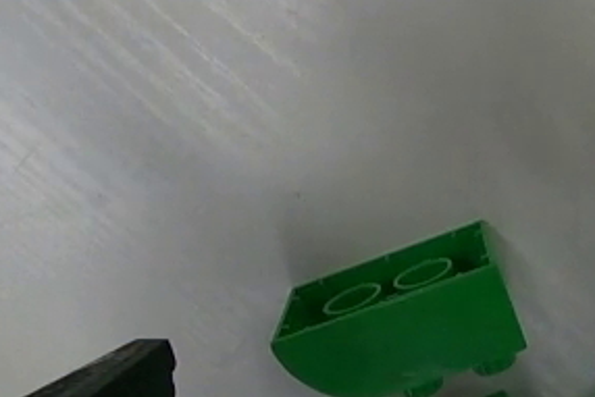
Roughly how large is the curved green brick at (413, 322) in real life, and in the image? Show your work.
Real size ≈ 4.6 cm
Edges: (285, 369), (506, 289)
Apparent size = √((506 - 285)² + (369 - 289)²) = 235 px
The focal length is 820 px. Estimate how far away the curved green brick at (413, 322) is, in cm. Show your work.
Depth = focal length · real size / apparent size = 820 · 4.6 / 235 = 16.1 cm
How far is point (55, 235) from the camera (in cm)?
18.5
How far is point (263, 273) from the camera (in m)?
0.188
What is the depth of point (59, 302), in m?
0.190
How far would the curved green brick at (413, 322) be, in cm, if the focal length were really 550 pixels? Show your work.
Depth = focal length · real size / apparent size = 550 · 4.6 / 235 = 10.8 cm
